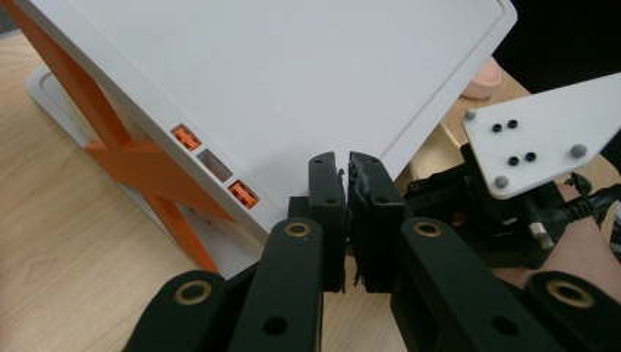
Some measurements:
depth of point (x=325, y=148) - 11.9 centimeters
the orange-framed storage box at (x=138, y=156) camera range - 14.8 centimeters
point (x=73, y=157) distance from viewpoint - 25.2 centimeters
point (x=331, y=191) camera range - 8.2 centimeters
